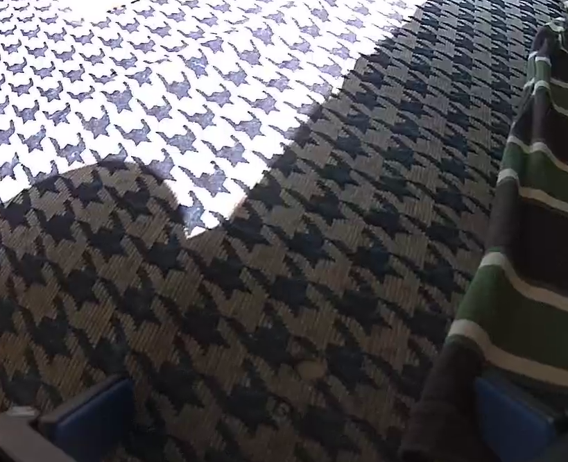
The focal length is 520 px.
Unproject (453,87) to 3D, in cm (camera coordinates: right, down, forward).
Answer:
(9.6, -8.3, 27.8)

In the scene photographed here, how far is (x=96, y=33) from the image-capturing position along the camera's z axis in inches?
12.73

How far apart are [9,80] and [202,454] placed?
0.261 metres

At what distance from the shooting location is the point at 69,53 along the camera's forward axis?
1.008ft

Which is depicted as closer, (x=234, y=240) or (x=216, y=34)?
(x=234, y=240)

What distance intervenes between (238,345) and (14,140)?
16.7cm

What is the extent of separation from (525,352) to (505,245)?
4.4 cm

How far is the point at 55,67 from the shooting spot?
293mm

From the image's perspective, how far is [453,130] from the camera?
249mm

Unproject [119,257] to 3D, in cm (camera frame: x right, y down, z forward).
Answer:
(-6.2, 1.0, 18.9)

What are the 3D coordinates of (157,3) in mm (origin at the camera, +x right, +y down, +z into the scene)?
(-95, -170, 352)

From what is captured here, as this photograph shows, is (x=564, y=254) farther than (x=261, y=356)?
Yes

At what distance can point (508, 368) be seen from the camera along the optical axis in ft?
0.497

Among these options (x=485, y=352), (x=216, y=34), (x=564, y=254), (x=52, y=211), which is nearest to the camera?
(x=485, y=352)

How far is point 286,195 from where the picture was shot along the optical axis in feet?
0.697

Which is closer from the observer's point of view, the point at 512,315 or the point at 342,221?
the point at 512,315

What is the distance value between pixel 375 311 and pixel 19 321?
128mm

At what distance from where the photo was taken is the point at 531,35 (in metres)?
0.325

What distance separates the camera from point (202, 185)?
0.217 metres

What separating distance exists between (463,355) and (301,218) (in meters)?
0.084

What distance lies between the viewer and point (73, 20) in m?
0.339

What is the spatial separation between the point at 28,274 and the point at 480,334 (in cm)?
16.5

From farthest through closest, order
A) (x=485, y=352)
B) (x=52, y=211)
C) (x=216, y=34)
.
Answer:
(x=216, y=34) → (x=52, y=211) → (x=485, y=352)
